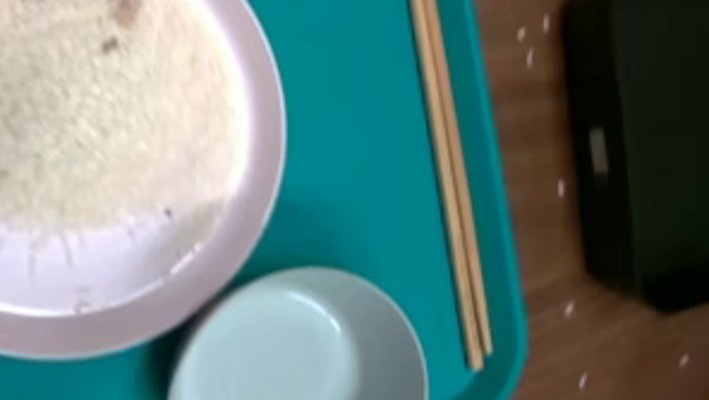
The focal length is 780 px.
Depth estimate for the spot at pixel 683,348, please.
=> Looks like 50cm.
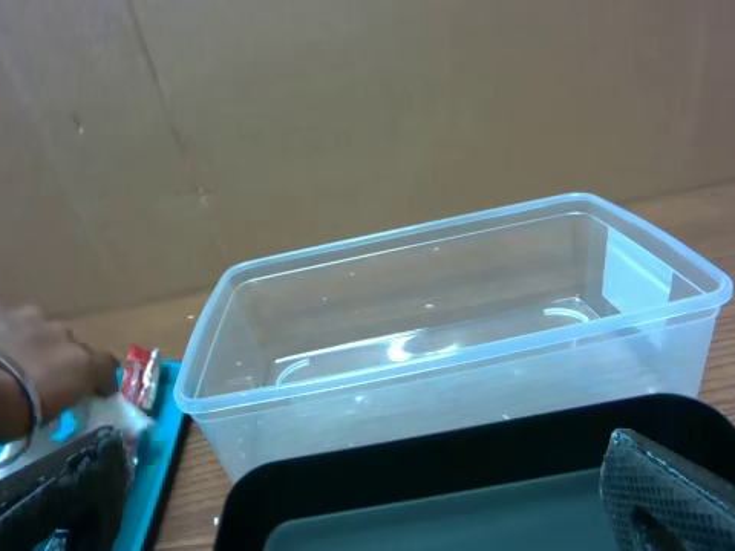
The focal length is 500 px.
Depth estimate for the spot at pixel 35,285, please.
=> Looks like 63cm.
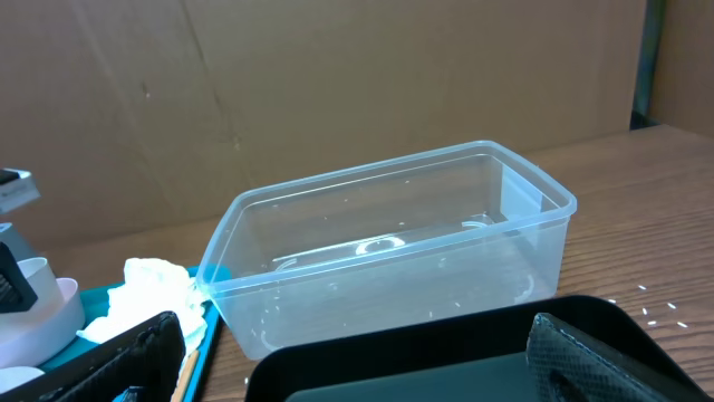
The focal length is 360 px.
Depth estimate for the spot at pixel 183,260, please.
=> Looks like 53cm.
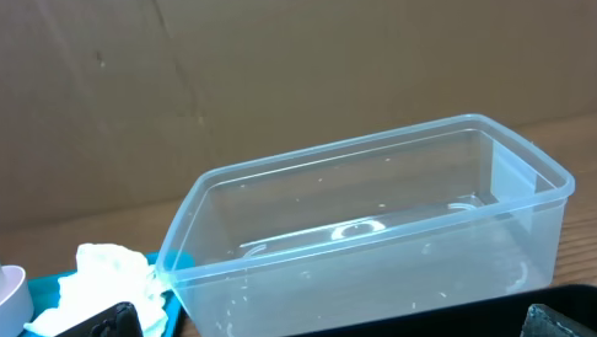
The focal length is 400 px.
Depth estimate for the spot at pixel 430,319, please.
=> Looks like 26cm.
